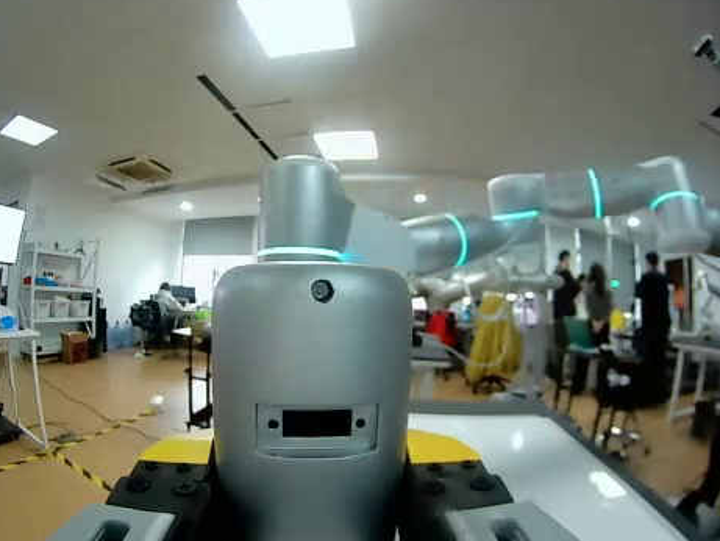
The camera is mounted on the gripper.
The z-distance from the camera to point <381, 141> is 10.7 feet.
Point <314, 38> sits 5.5 feet from the camera.
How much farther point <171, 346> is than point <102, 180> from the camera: 3.5 feet.
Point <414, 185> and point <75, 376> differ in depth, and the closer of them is point <75, 376>.
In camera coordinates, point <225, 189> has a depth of 14.0 feet.
